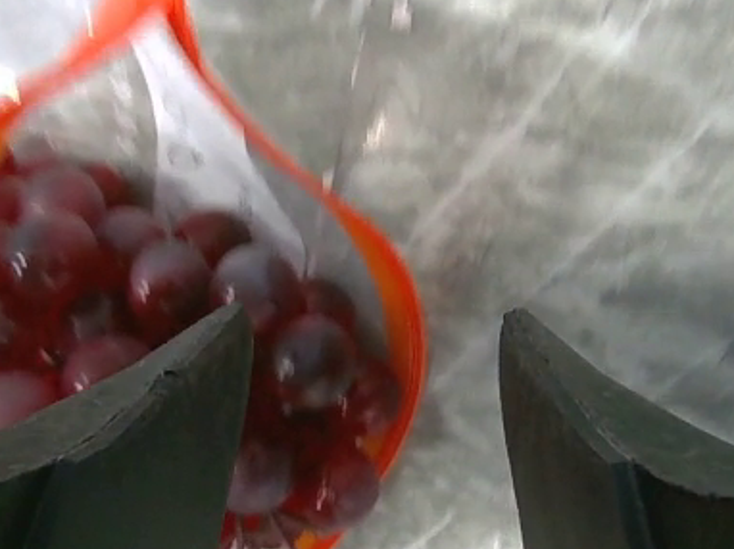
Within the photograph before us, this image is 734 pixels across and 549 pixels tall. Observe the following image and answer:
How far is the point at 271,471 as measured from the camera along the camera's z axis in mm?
168

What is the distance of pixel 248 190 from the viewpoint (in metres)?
0.202

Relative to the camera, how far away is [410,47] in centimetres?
16.7

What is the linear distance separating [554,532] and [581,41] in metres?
0.099

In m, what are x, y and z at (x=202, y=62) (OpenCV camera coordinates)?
(-0.042, -0.055, 0.194)

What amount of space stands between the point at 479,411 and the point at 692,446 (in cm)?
11.2

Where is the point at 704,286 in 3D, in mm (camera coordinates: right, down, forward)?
(70, 3, 154)

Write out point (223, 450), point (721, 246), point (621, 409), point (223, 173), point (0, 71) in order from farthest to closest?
point (0, 71) → point (223, 173) → point (721, 246) → point (223, 450) → point (621, 409)

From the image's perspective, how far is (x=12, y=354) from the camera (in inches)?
6.74

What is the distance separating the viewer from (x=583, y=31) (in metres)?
0.148

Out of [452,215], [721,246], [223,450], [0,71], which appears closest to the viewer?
[223,450]

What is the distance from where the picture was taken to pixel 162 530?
0.098m

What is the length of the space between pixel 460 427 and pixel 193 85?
4.47 inches

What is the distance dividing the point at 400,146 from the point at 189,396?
0.089m

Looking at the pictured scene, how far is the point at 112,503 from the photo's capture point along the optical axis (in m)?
0.082

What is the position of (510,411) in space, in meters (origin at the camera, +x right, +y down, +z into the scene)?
(0.025, 0.024, 0.131)

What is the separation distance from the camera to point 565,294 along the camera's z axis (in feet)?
0.556

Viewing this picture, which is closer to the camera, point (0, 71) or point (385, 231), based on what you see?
point (385, 231)

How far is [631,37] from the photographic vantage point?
14.5 centimetres

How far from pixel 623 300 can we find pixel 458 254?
0.039 meters

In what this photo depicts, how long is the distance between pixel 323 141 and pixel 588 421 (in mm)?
116

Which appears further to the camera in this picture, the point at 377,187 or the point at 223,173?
the point at 223,173

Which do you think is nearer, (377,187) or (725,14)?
(725,14)
